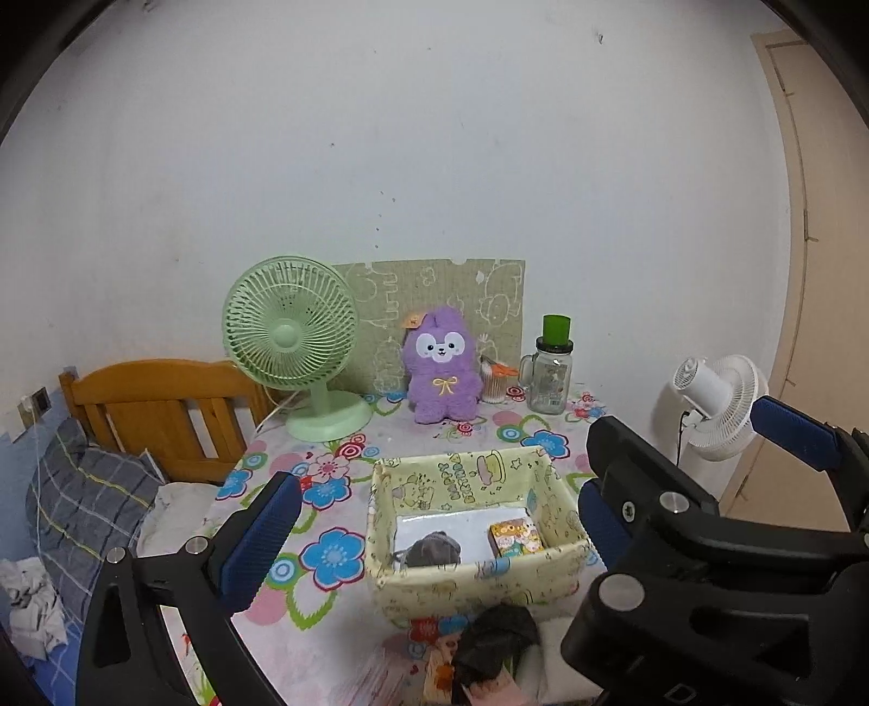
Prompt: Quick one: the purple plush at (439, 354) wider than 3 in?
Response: Yes

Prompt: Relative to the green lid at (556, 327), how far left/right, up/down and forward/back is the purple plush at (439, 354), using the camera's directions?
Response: Left by 8.3 in, down by 1.9 in, forward by 1.5 in

